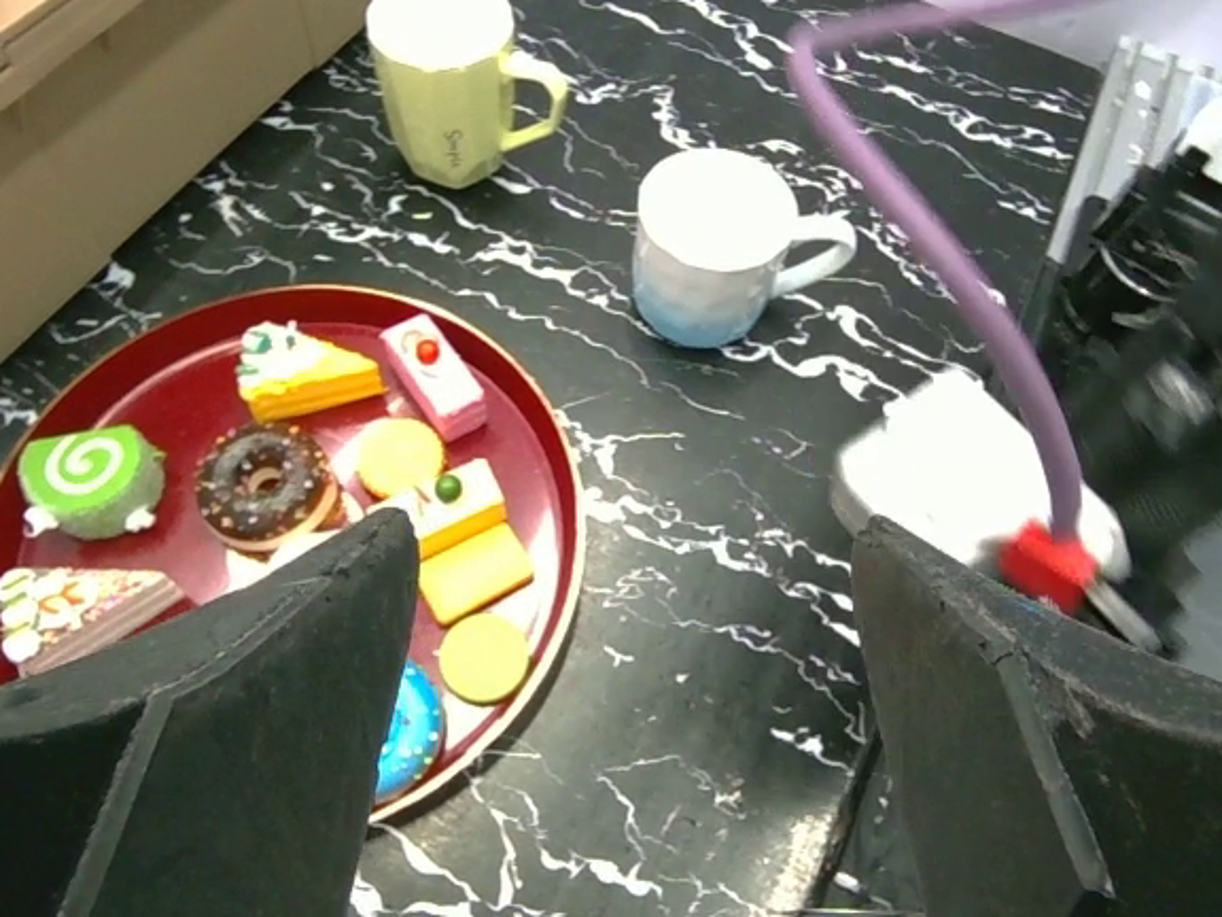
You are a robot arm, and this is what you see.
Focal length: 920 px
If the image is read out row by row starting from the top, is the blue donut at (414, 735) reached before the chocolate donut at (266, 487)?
no
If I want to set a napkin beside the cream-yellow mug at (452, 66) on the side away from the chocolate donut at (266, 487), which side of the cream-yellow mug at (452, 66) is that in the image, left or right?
right
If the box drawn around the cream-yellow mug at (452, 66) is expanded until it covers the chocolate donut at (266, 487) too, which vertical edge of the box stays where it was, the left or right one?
right
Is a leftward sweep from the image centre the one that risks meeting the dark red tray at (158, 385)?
yes
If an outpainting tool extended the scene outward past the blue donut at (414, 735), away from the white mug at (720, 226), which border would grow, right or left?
left
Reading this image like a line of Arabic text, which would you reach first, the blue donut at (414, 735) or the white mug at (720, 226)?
the white mug
